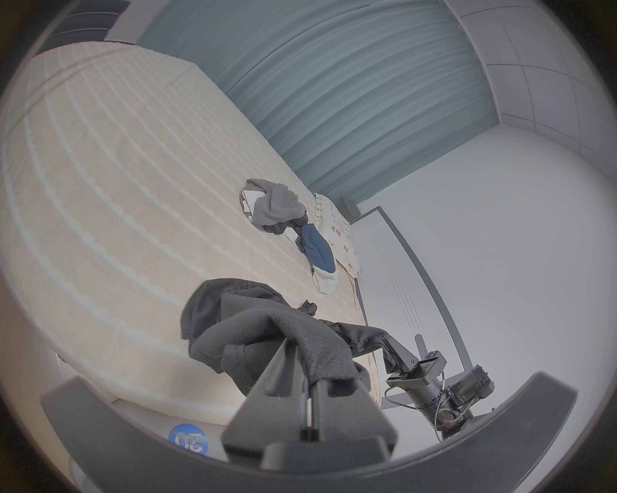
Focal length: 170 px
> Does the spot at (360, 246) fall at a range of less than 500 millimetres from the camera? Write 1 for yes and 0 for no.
0
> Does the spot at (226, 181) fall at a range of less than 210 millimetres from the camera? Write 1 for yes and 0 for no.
0
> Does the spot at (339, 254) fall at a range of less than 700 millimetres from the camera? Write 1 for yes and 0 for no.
0
